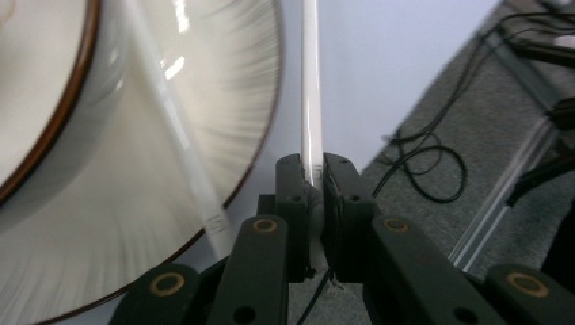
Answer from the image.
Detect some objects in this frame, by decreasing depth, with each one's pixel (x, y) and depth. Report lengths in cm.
black cable: [547, 23], 101.1 cm
metal frame: [544, 134], 99.9 cm
black cable: [463, 180], 92.6 cm
black cable: [441, 148], 90.9 cm
black cable: [385, 160], 86.2 cm

